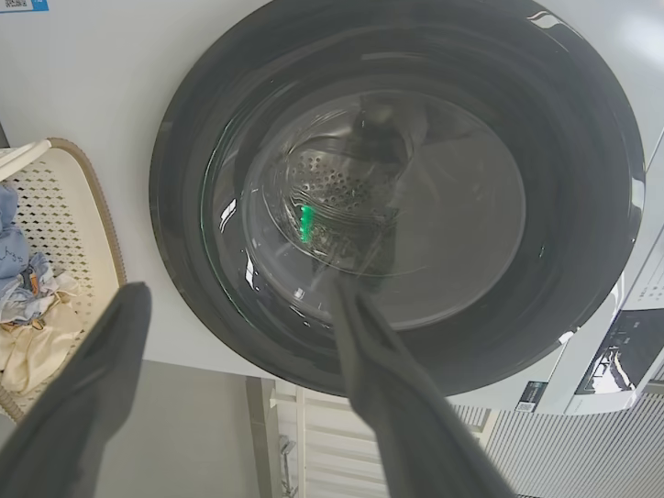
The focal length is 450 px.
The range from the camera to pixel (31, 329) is forty-seven centimetres.
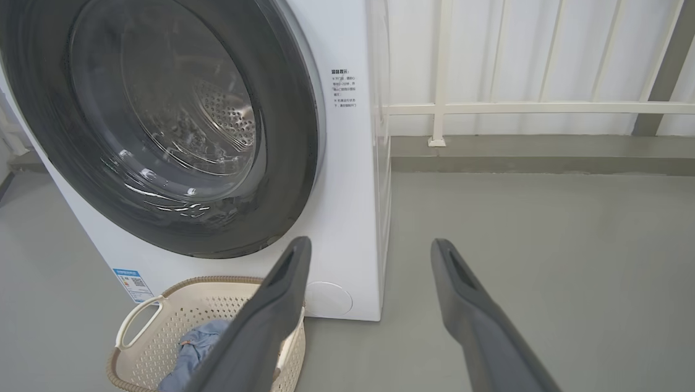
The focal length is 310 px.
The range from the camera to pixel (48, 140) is forty-seven centimetres.
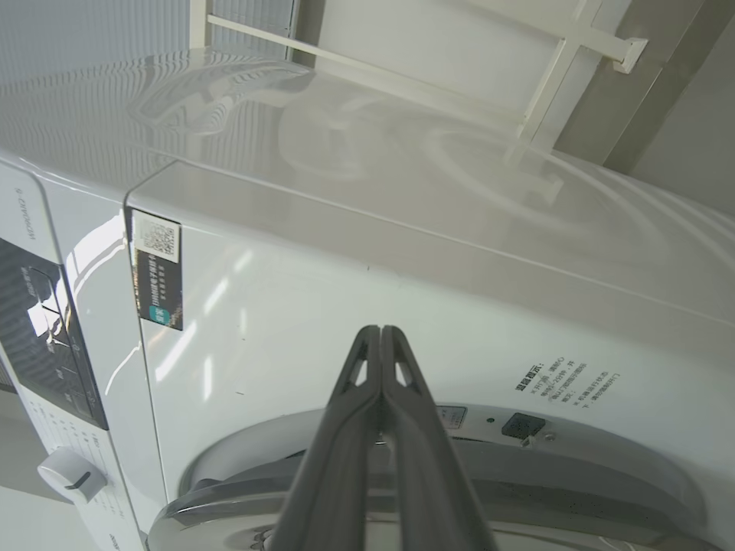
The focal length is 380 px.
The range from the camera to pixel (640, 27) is eighty-five centimetres.
